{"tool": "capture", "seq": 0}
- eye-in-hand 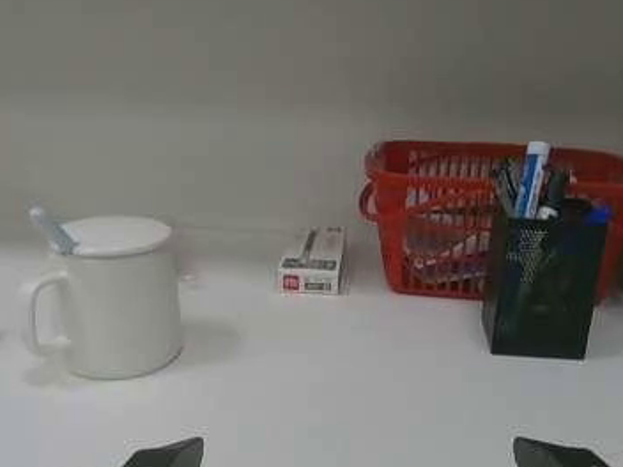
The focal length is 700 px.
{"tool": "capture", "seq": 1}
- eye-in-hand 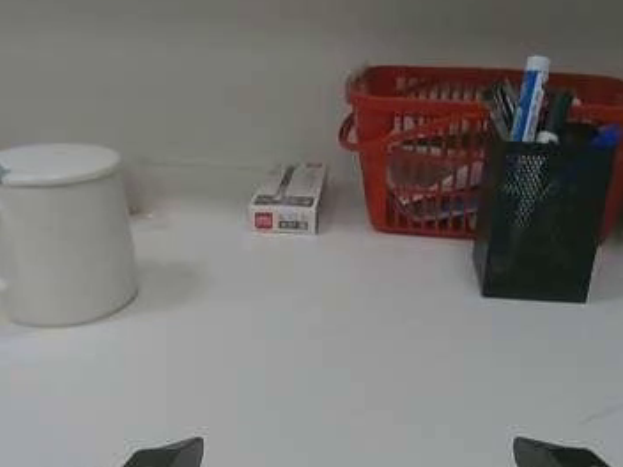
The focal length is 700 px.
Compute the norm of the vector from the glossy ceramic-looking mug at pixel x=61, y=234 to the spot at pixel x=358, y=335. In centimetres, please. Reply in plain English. Straight-line distance, the glossy ceramic-looking mug at pixel x=61, y=234 to the spot at pixel x=358, y=335: 18.9 centimeters.
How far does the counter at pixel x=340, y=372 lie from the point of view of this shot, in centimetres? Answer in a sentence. The counter at pixel x=340, y=372 has a depth from the camera of 39.1 centimeters.
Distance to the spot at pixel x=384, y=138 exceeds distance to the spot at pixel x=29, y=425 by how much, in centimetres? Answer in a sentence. Behind the spot at pixel x=29, y=425, at a greater camera distance, sits the spot at pixel x=384, y=138, by 20.6 centimeters.
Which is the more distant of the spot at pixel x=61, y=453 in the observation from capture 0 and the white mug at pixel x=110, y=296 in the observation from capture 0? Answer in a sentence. Of the spot at pixel x=61, y=453 in the observation from capture 0 and the white mug at pixel x=110, y=296 in the observation from capture 0, the camera is farther from the white mug at pixel x=110, y=296 in the observation from capture 0.
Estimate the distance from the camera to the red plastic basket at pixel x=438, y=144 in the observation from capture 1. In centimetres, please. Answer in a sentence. The image puts the red plastic basket at pixel x=438, y=144 in the observation from capture 1 at a depth of 54.3 centimeters.
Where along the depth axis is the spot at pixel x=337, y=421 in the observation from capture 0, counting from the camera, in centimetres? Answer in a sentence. From where the picture was taken, the spot at pixel x=337, y=421 in the observation from capture 0 is about 44.0 centimeters away.
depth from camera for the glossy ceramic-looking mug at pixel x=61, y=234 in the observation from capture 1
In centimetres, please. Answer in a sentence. Looking through the camera, the glossy ceramic-looking mug at pixel x=61, y=234 in the observation from capture 1 is about 41.8 centimeters away.
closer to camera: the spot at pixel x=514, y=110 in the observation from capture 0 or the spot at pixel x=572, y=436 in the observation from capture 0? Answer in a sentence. Depth-wise, of the spot at pixel x=514, y=110 in the observation from capture 0 and the spot at pixel x=572, y=436 in the observation from capture 0, the nearer is the spot at pixel x=572, y=436 in the observation from capture 0.
